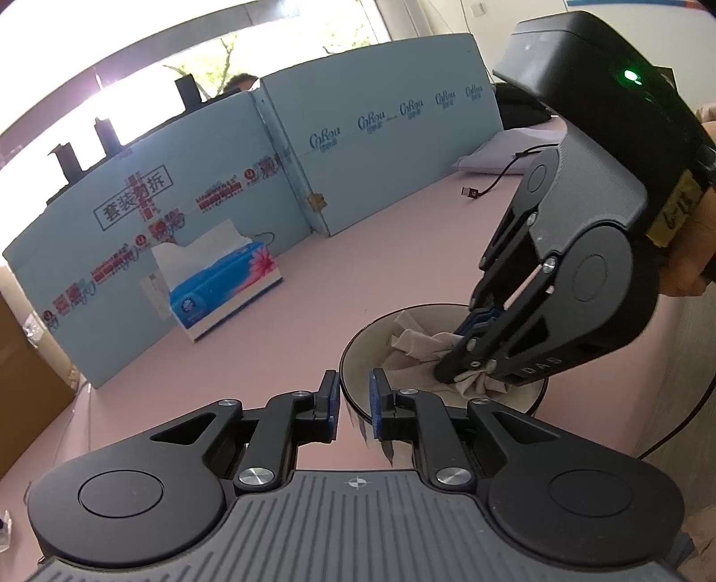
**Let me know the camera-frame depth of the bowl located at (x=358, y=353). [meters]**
About 0.189 m from the camera.

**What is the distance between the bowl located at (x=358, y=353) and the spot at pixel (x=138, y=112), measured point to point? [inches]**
roughly 147.6 in

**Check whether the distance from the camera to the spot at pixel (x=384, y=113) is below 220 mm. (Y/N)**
N

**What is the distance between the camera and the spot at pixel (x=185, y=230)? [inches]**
The camera is 18.3 in from the spot at pixel (x=185, y=230).

